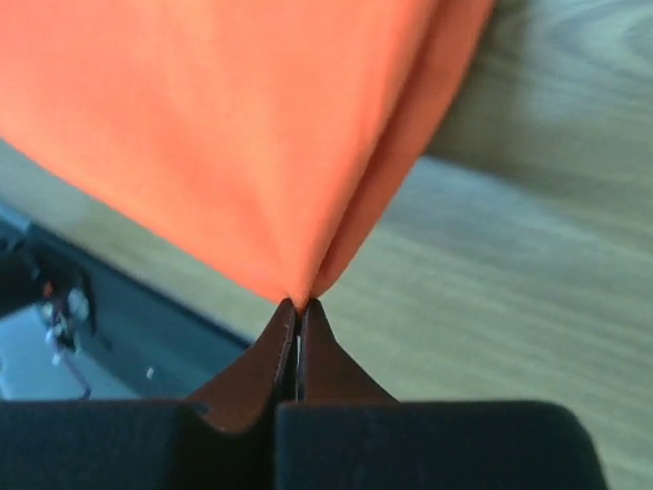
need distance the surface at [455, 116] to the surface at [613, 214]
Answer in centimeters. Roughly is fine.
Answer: 6 cm
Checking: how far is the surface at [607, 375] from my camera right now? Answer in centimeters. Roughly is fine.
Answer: 19 cm from the camera.
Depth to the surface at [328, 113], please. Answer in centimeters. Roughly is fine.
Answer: Estimated at 16 cm.
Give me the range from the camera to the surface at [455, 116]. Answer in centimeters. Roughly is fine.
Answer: Roughly 19 cm from the viewpoint.
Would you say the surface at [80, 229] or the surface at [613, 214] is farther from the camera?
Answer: Looks like the surface at [80, 229].
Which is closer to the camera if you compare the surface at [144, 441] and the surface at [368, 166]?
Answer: The surface at [144, 441], I think.
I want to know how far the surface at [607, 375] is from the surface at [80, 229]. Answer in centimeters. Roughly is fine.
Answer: About 39 cm.
